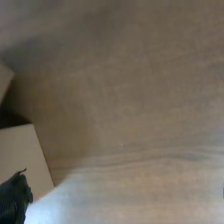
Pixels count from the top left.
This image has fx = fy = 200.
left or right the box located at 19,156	Left
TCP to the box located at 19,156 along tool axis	7.8 inches
